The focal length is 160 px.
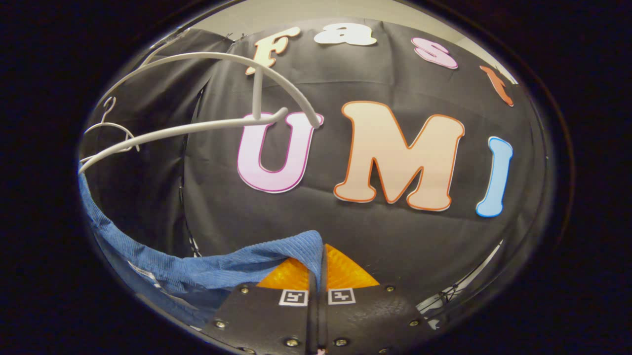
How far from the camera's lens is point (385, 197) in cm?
38.6

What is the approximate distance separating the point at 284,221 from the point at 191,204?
1.798 ft

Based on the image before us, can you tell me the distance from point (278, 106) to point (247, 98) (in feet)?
0.578

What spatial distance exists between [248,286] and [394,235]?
1.399 feet

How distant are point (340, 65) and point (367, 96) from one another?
171 millimetres

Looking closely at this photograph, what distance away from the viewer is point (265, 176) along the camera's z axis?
484mm

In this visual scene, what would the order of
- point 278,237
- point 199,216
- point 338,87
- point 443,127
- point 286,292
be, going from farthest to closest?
point 199,216 → point 278,237 → point 338,87 → point 443,127 → point 286,292

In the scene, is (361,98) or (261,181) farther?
(261,181)

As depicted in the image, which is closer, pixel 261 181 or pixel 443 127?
pixel 443 127

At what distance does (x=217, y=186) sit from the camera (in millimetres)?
544

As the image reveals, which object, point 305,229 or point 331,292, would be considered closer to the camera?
point 331,292

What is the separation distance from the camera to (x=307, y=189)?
0.446 m

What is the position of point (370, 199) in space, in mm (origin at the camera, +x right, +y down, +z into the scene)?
(140, 54, 398)

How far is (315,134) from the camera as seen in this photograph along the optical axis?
42.9cm

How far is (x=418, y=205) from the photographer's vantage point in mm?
358

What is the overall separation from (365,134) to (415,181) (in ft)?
0.627

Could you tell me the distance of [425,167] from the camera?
0.336 metres

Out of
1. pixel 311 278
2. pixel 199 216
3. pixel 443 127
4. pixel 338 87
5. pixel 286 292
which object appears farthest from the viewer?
pixel 199 216

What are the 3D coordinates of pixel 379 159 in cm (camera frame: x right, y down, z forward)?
(16.0, -6.4, 37.5)

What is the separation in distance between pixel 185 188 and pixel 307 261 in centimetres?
85.0

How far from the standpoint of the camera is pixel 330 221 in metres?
0.434

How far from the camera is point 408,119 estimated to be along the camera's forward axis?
33.3cm

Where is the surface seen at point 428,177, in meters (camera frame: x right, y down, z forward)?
(0.292, -0.011, 0.338)
